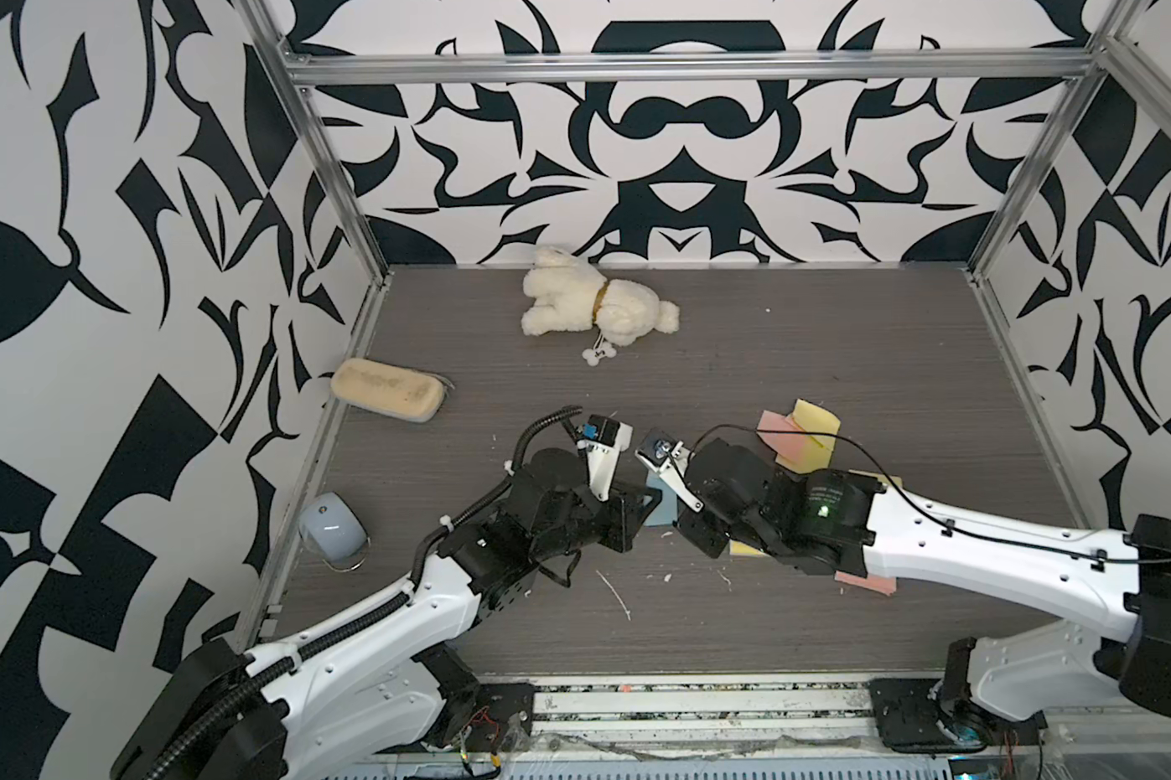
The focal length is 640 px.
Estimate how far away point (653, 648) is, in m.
0.804
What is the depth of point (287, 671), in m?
0.443
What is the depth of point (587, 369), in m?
1.074
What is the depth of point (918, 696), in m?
0.765
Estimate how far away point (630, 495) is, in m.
0.708
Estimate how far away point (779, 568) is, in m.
0.867
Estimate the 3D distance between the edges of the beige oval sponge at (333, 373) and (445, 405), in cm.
19.0
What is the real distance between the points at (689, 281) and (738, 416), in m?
0.321
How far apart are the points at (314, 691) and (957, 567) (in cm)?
47.1
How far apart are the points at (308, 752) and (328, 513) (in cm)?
37.4
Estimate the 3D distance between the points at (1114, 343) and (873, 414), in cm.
34.8
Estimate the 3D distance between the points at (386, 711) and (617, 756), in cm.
29.0
